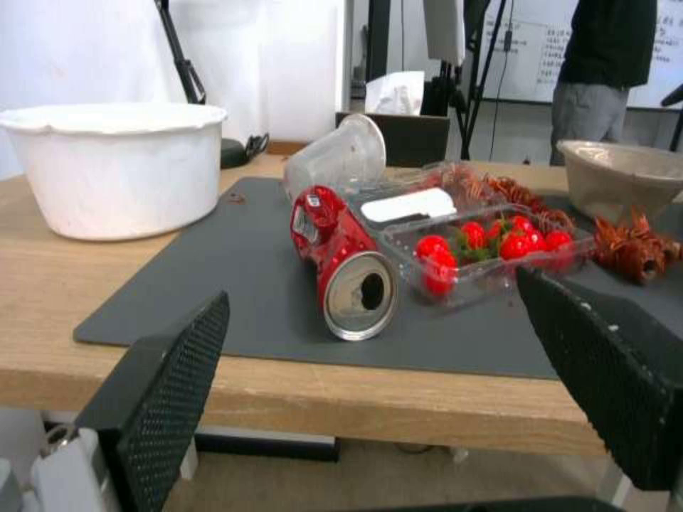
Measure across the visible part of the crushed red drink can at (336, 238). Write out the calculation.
True span ≈ 13.1 cm
Edges: (315, 186), (375, 334)
Span in the image = √((375 − 315)² + (334 − 186)²) = 160 px
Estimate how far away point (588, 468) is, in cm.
114.6
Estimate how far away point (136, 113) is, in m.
0.500
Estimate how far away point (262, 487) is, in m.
1.059
